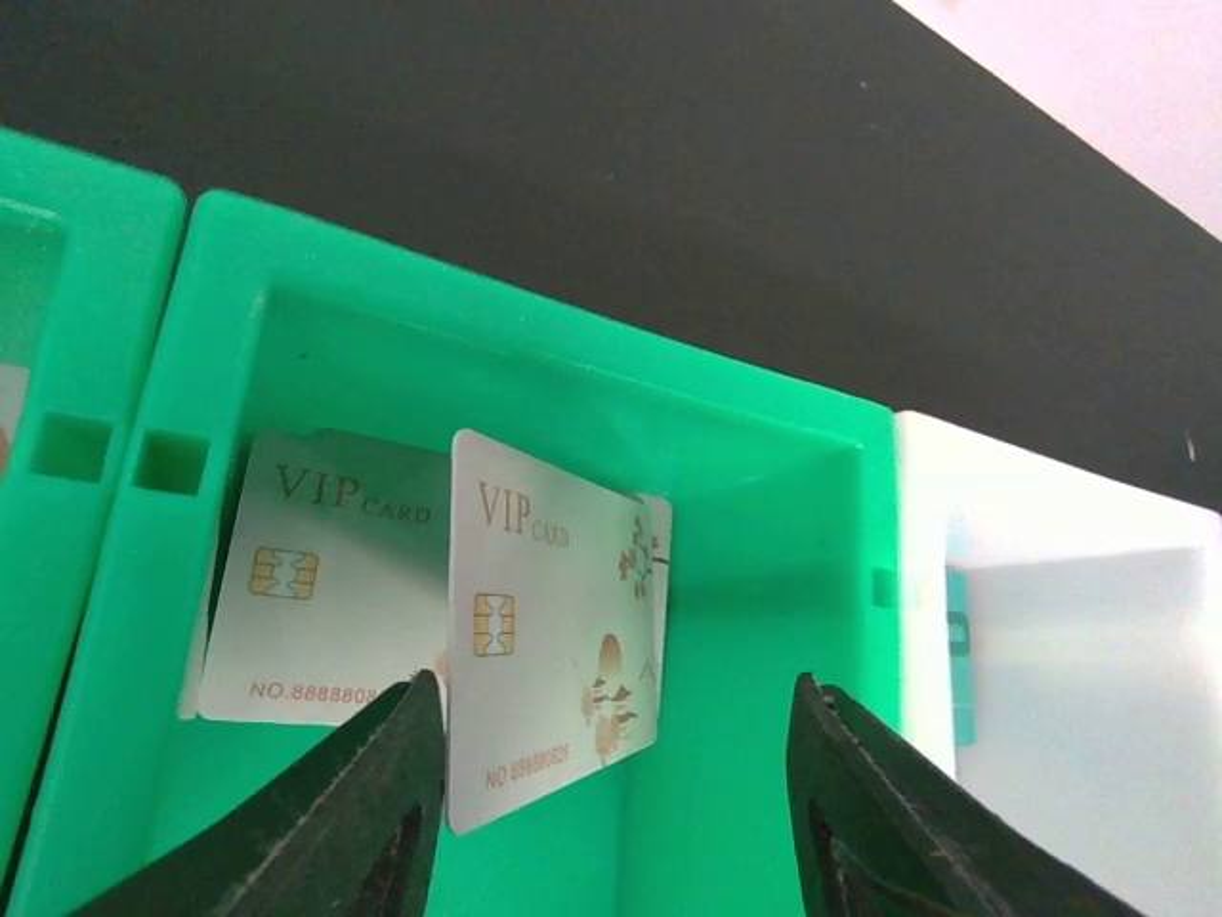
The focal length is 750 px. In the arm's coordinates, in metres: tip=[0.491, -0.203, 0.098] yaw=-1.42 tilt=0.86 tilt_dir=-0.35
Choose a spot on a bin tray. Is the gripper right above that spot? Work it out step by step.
Bin tray: at (575, 365)
Spot straight below the gripper: (538, 715)
Gap right in the image ~ -0.005 m, ignoring height (the point only appears right of the landing spot because of the viewpoint)
Gap up in the image ~ 0.050 m
Image right, in the arm's axes = (cos(yaw), sin(yaw)) = (cos(-1.42), sin(-1.42)) = (0.150, -0.989)
Image up, in the arm's axes = (-sin(yaw), cos(yaw)) = (0.989, 0.150)
Move = gap right * image right + gap up * image up = -0.005 * (0.150, -0.989) + 0.050 * (0.989, 0.150) = (0.049, 0.012) m
Target = tip + move = (0.491, -0.203) + (0.049, 0.012) = (0.540, -0.191) m
Length of the move = sqrt(0.049**2 + 0.012**2) = 0.050 m
Lined up (within 0.02 m)? 0.050 >= 0.02, so no
